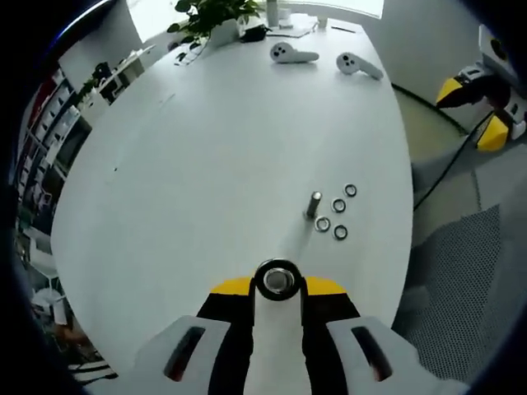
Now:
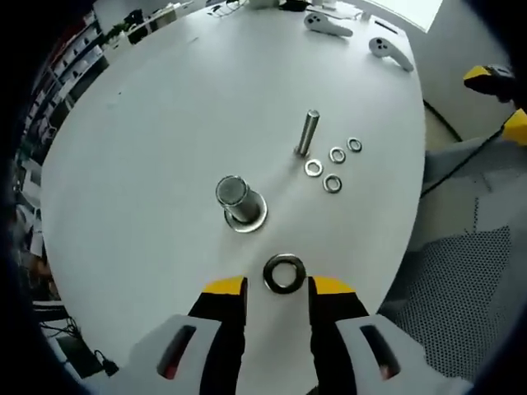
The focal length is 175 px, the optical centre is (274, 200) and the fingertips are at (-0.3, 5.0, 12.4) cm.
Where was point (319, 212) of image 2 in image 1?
[334, 258]
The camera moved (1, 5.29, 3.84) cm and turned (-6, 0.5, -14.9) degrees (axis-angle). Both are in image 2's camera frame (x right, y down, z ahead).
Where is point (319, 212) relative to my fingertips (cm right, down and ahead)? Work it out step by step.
In image 1: (334, 258)
Lens distortion: too large to triangulate
Depth ~ 15.9 cm
Right of the camera = (x - centre x) * depth / focal length = (319 - 274) * 15.9 / 175 = 4.1 cm
Down from the camera = (y - centre y) * depth / focal length = (212 - 200) * 15.9 / 175 = 1.1 cm
Offset = (right, down, depth) - fingertips = (4.1, 1.1, 15.9) - (-0.3, 5.0, 12.4) = (4.4, -3.9, 3.5) cm
Between the fingers? no
